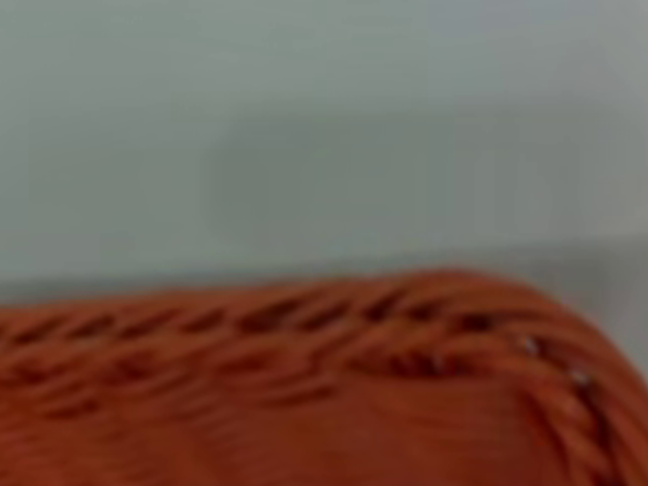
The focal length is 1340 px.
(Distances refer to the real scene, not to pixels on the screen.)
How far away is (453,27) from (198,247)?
86 millimetres

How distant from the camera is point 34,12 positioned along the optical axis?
0.402 meters

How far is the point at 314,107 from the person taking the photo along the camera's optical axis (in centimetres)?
34.9

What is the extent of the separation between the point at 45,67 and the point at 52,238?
5.5cm

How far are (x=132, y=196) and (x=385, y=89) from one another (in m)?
0.077

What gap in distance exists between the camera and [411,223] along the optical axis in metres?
0.329

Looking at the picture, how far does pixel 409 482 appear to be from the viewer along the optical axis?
0.276 meters

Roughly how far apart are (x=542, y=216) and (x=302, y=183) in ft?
0.204

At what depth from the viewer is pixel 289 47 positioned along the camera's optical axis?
0.358 meters

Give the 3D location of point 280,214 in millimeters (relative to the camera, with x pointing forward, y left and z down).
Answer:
(343, 11, -7)

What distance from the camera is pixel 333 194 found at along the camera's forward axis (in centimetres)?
33.9

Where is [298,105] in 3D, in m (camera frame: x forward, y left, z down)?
(0.351, 0.007, -0.036)

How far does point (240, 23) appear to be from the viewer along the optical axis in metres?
0.367

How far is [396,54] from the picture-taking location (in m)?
0.344

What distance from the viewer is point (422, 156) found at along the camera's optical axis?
333 millimetres

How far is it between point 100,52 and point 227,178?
0.211 feet

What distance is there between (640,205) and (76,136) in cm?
16.0

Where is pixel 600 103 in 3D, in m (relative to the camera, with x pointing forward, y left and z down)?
(0.318, -0.063, -0.032)
